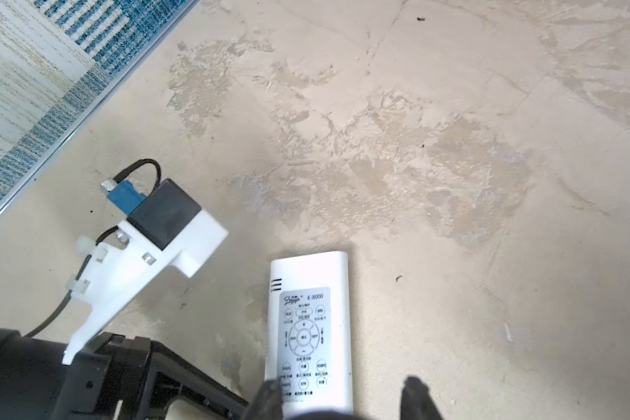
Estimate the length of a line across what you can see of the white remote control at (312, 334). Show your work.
Physical size ~ 5.4 cm
Edges: (267, 336), (350, 333)
Apparent size = sqrt((350 - 267)**2 + (336 - 333)**2) = 83 px
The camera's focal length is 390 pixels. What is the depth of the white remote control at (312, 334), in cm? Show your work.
Depth = focal length * physical size / apparent size = 390 * 5.4 / 83 = 25.4 cm
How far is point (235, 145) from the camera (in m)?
0.345
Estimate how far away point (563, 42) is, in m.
0.288
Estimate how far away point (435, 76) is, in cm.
31.1
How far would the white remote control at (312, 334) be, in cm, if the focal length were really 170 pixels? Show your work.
Depth = focal length * physical size / apparent size = 170 * 5.4 / 83 = 11.1 cm
